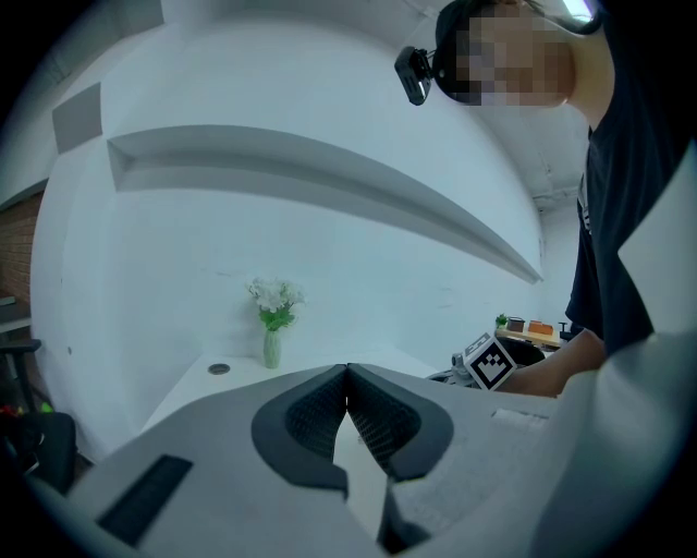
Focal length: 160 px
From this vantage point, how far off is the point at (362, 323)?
Around 0.672m
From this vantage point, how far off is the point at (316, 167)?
Around 0.556m
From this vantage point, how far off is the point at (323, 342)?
Around 0.609m
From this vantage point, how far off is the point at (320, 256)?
Around 0.591m
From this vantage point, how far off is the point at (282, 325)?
Around 0.469m
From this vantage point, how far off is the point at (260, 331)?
Around 0.518m
